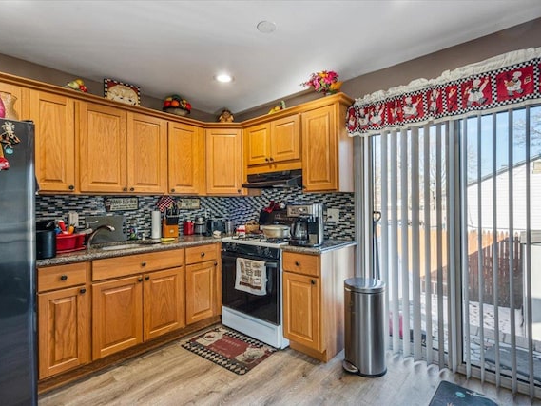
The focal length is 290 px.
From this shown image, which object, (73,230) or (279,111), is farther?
(279,111)

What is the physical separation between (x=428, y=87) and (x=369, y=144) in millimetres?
626

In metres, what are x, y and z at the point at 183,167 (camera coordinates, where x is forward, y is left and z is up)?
(3.17, 0.95, 0.38)

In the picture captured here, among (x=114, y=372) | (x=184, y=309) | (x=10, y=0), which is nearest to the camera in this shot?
(x=10, y=0)

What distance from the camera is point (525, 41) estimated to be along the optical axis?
6.20ft

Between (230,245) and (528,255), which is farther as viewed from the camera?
(230,245)

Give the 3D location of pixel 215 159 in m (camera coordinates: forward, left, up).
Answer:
(3.36, 0.64, 0.51)

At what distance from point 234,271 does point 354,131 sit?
1784mm

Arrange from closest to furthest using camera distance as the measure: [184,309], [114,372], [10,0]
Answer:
[10,0], [114,372], [184,309]

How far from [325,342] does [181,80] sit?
108 inches

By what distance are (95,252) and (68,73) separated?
1665 millimetres

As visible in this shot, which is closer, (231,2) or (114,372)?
(231,2)

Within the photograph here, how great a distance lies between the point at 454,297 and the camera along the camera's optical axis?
7.04ft

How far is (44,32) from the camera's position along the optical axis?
6.73 feet

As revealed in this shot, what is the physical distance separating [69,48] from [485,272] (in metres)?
3.53

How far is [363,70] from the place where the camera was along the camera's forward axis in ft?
8.67

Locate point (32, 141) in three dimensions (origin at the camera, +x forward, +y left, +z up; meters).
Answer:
(1.74, 1.42, 0.37)

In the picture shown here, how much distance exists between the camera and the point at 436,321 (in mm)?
2258

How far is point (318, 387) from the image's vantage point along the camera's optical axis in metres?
2.06

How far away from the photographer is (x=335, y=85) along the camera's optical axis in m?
2.61

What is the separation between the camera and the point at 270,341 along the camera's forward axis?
262 centimetres

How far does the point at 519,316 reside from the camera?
1.91m

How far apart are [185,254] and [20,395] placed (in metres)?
1.42
